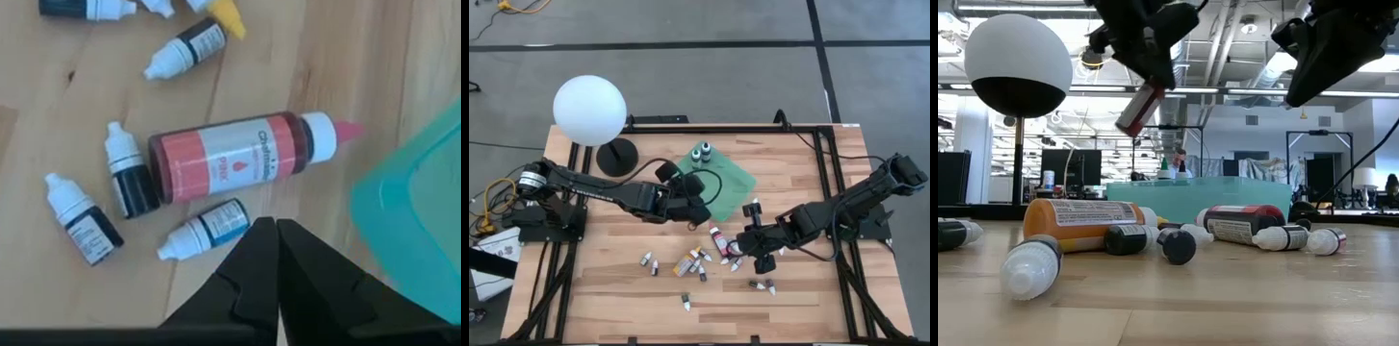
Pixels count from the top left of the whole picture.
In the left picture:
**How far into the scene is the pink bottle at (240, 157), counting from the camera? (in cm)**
21.2cm

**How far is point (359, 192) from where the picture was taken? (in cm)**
25.0cm

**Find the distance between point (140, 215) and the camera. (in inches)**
8.5in

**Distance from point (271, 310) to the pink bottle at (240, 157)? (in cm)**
15.2cm

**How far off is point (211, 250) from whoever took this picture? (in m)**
0.236m

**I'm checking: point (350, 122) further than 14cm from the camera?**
yes

